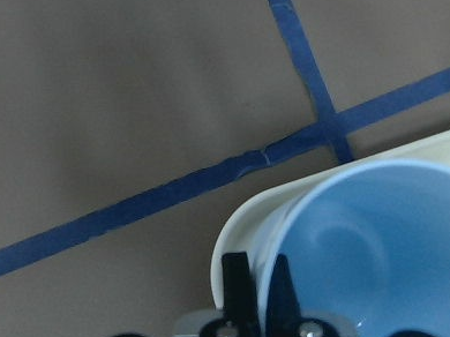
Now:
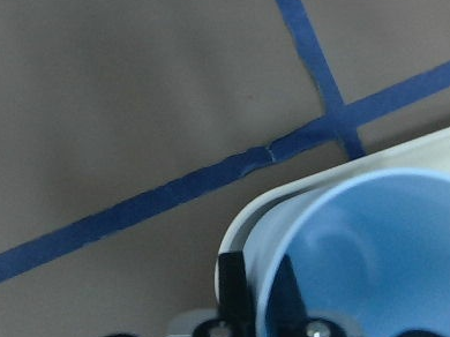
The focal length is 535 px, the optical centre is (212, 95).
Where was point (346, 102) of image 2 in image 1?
[337, 110]
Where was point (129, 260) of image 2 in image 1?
[132, 253]
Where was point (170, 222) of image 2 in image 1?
[170, 219]
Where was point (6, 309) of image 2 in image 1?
[16, 297]
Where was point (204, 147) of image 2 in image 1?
[204, 149]
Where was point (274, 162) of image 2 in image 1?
[268, 165]
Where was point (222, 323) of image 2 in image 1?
on the gripper
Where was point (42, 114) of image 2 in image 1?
[53, 116]
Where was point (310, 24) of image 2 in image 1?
[305, 37]
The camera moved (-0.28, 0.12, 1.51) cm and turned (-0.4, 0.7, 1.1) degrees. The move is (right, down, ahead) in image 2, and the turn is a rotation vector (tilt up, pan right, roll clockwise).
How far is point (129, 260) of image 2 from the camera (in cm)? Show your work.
Match in image 1: (132, 253)
Lens distortion: small
Without the rotation = (132, 253) rotated by (0.4, -0.7, -1.1) degrees = (128, 251)
Parallax in y = 251 - 260 = -9 px, too small to triangulate
Depth ~ 20.7 cm
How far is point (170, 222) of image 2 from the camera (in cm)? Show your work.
Match in image 1: (170, 219)
Lens distortion: small
Without the rotation = (170, 219) rotated by (0.4, -0.7, -1.1) degrees = (166, 216)
Parallax in y = 216 - 222 = -6 px, too small to triangulate
Depth ~ 20.9 cm
